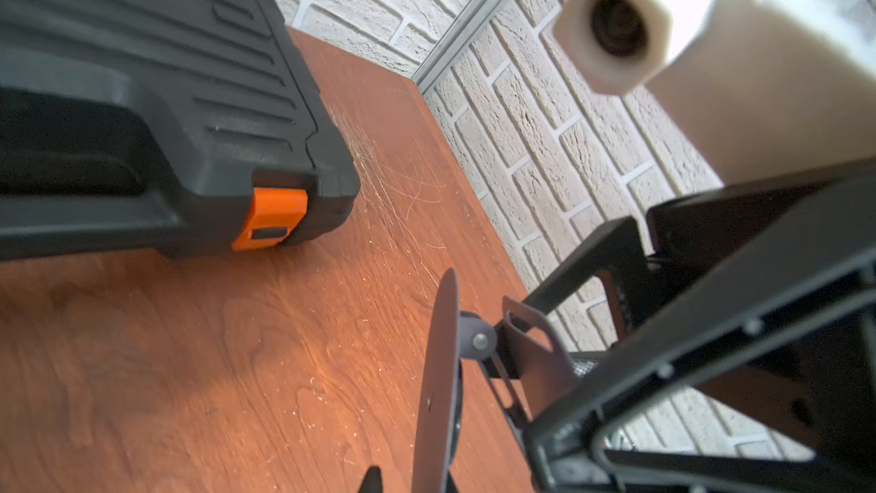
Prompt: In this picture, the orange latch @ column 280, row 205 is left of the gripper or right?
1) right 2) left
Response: 2

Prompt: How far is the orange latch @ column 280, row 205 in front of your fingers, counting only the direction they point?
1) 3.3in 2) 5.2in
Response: 2

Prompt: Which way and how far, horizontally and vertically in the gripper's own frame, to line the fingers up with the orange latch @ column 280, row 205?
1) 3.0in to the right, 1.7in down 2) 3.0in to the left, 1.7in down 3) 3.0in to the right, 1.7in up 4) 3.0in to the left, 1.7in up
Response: 4

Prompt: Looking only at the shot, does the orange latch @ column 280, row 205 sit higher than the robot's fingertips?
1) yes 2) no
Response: 1

